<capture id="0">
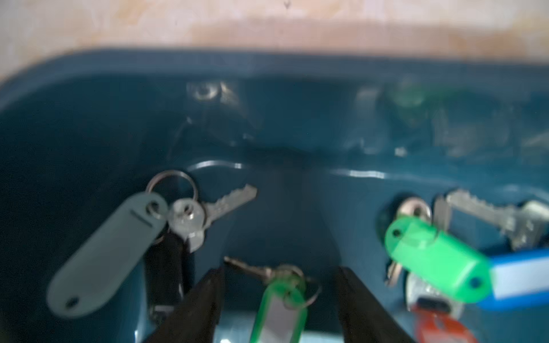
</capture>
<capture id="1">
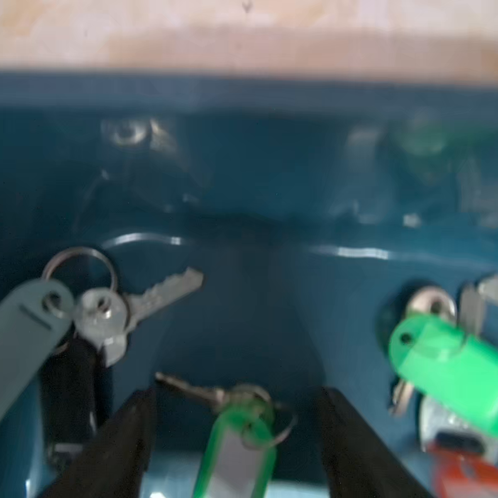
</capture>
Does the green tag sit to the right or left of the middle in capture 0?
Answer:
Right.
